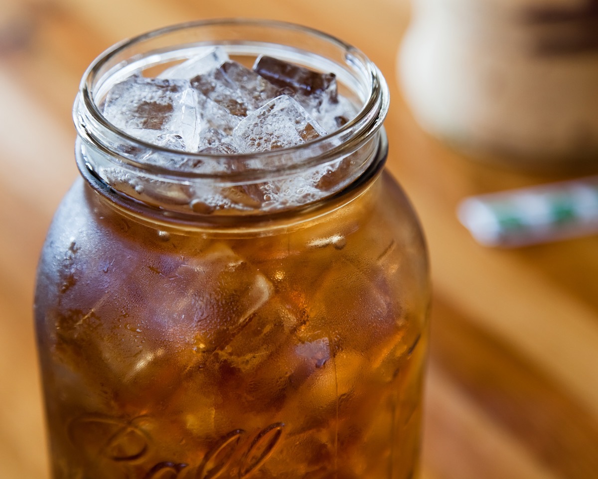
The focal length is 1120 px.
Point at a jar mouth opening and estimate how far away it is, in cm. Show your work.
Location: (276, 156)
Edge pixels: (75, 102), (386, 104)
Span in the image = sqrt((386 - 75)^2 + (104 - 102)^2) = 311 px
Actual span: about 7.0 cm
Depth = focal length * actual span / span in the image = 1120 * 7.0 / 311 = 25.2 cm
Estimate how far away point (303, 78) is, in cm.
27.7
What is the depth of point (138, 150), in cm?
24.5
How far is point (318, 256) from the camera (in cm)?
25.8
